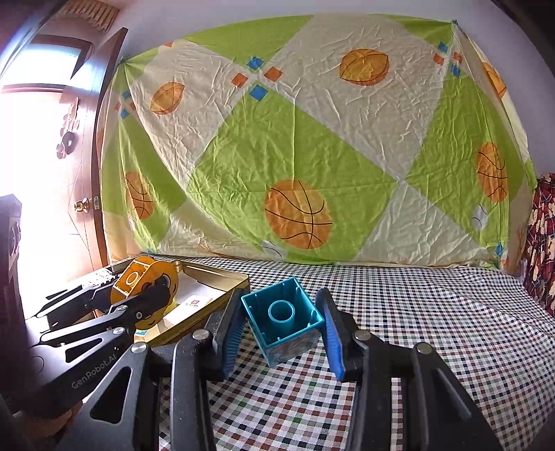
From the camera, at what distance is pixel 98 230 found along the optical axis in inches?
25.17

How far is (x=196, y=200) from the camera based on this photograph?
1.803ft

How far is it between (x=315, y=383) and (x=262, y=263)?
1.290 ft

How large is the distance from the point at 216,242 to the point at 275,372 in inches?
17.17

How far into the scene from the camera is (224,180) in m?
0.503

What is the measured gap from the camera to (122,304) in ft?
0.358

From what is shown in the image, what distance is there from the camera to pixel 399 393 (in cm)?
14.9

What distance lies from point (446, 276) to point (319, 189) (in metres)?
0.367

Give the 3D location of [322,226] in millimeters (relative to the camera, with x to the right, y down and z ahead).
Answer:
(97, -29, 475)

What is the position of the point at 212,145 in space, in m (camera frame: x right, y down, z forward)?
(-0.173, -0.238, 0.487)

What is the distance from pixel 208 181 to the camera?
0.510 m

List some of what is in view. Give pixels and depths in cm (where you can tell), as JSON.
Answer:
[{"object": "tin", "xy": [215, 277], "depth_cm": 39.4}, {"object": "teal toy block", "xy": [284, 320]}]

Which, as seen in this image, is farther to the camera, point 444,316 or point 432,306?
point 432,306

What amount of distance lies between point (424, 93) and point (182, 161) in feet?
2.176

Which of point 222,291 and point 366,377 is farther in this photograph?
point 222,291

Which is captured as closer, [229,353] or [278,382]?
[229,353]

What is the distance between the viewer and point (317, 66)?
388 mm

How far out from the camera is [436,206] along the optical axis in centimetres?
39.8
